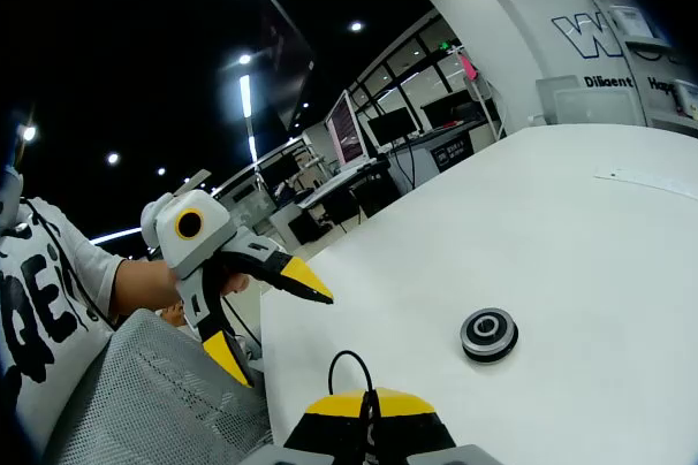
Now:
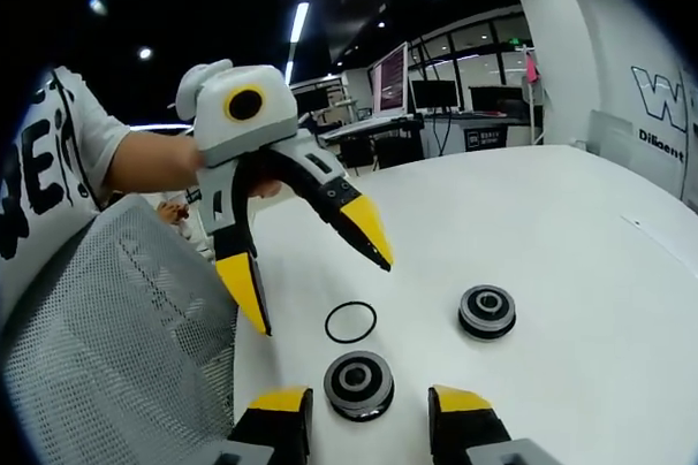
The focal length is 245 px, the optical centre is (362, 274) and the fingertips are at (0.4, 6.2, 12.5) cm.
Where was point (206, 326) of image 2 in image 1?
[243, 415]
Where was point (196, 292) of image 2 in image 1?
[224, 387]
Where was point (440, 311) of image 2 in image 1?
[442, 346]
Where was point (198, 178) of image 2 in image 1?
[178, 289]
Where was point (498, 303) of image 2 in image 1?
[495, 324]
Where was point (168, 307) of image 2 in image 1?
[201, 404]
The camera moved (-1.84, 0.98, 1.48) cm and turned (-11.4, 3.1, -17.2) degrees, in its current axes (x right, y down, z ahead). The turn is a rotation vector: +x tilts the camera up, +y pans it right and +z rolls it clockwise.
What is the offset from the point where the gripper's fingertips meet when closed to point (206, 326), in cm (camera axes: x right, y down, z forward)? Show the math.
Match in image 1: (243, 415)
Lens distortion: too large to triangulate
Depth ≈ 20.1 cm
Right of the camera ≈ -15.3 cm
Down from the camera ≈ 5.1 cm
Offset = (right, down, depth) - fingertips = (-15.3, 5.1, 20.1) - (0.4, 6.2, 12.5) = (-15.7, -1.1, 7.6) cm
Is that point where the fingertips would close? no
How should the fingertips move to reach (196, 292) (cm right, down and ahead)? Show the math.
Match in image 1: (224, 387)
Lens distortion: too large to triangulate
Depth ≈ 21.0 cm
Right of the camera ≈ -17.2 cm
Down from the camera ≈ 1.9 cm
Offset = (right, down, depth) - fingertips = (-17.2, 1.9, 21.0) - (0.4, 6.2, 12.5) = (-17.6, -4.3, 8.5) cm
Is that point where the fingertips would close? no
